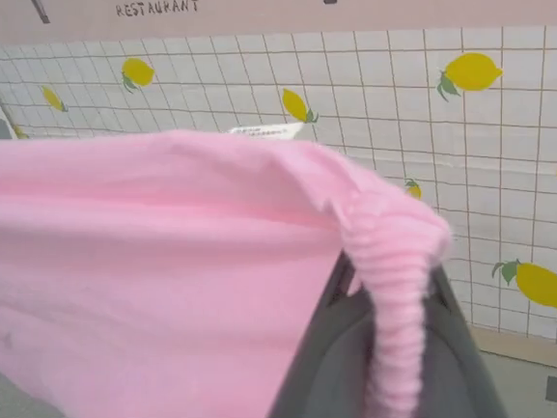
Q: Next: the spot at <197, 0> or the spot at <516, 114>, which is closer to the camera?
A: The spot at <516, 114>
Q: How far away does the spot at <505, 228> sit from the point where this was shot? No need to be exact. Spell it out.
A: Sixty-three centimetres
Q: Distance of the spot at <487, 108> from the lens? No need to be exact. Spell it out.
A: Fifty-four centimetres
